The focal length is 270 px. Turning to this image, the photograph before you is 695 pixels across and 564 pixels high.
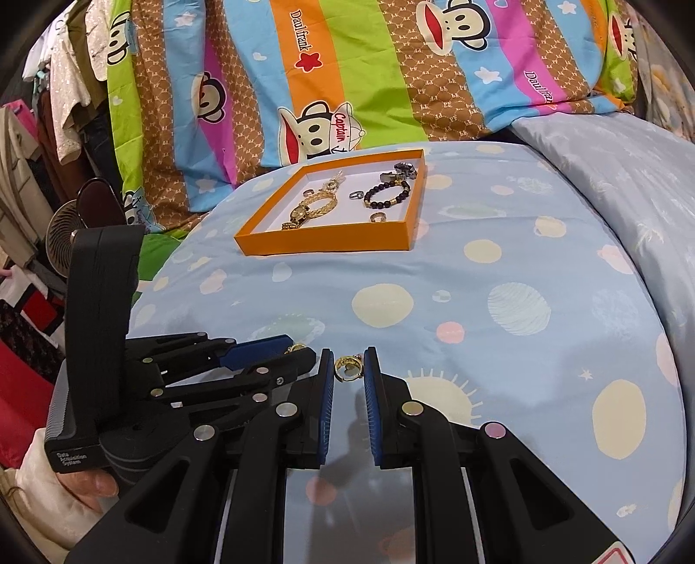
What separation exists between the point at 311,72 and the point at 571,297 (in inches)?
27.32

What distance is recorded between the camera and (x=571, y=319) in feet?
0.472

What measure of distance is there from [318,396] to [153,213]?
2.573 ft

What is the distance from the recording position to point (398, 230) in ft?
0.747

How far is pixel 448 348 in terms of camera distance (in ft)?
0.542

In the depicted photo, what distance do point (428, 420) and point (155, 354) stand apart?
0.163 metres

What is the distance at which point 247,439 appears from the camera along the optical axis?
61mm

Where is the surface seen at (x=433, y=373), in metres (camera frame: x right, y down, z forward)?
(0.052, 0.051, 0.157)

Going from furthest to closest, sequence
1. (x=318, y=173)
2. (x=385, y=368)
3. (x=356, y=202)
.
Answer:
(x=318, y=173), (x=356, y=202), (x=385, y=368)

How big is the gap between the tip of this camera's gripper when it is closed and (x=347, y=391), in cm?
4.6

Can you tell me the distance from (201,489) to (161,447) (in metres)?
0.040

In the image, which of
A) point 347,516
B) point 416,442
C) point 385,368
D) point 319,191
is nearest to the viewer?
point 416,442

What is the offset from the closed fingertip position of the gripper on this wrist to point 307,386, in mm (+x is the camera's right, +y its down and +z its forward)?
(-16, -3, -38)

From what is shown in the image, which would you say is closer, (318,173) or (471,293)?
(471,293)

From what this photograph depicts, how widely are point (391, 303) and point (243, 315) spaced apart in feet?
0.470

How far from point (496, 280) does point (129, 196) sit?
82.0 centimetres

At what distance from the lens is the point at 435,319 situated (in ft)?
0.602

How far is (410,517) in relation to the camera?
101 mm

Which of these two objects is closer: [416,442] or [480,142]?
[416,442]

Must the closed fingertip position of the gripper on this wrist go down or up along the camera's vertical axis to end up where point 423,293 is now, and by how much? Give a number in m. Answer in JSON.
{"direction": "up", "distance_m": 0.036}

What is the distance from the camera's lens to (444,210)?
27.4cm

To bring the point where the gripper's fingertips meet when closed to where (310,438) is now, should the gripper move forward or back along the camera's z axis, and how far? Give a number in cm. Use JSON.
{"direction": "back", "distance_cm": 6.2}

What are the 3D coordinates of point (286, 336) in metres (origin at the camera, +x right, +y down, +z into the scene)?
(-0.046, 0.033, 0.195)

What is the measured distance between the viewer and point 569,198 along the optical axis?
22.9cm

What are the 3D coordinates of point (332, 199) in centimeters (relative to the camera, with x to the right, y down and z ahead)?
(-2.3, -12.8, 35.9)

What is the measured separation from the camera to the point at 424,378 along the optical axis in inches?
6.18
